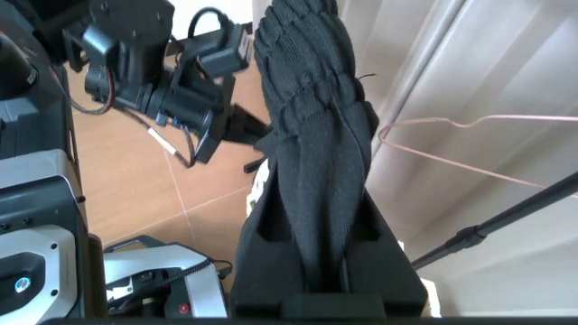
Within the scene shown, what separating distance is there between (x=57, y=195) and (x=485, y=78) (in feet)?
2.92

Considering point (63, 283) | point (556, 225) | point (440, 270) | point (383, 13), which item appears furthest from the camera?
point (440, 270)

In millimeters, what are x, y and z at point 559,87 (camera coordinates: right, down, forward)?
(506, -144, 538)

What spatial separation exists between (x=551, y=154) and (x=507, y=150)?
9.6 centimetres

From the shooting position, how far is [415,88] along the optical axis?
0.87 metres

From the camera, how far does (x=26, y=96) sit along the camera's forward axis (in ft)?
1.61

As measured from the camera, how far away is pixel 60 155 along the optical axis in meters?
0.45

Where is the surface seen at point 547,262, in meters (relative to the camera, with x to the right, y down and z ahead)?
(0.625, 0.236, 0.697)

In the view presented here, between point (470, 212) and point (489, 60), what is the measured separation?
0.46 metres

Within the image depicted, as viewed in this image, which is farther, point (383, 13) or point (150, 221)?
point (150, 221)

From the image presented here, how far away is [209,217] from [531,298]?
1.17m

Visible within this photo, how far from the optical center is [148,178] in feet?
4.61

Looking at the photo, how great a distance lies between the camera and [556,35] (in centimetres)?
51.2

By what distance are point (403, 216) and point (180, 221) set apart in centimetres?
97.2

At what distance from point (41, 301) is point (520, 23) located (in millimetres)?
913

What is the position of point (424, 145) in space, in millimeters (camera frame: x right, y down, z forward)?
(452, -61, 961)

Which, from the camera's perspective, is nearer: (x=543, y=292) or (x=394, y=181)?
(x=543, y=292)

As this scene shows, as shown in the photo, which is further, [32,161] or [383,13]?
[383,13]

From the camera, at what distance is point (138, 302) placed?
37.66 inches

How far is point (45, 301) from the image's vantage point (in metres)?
0.35

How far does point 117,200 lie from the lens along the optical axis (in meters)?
1.33

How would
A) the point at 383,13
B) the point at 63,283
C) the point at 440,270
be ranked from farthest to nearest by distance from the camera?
the point at 440,270
the point at 383,13
the point at 63,283

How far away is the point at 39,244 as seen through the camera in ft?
1.28
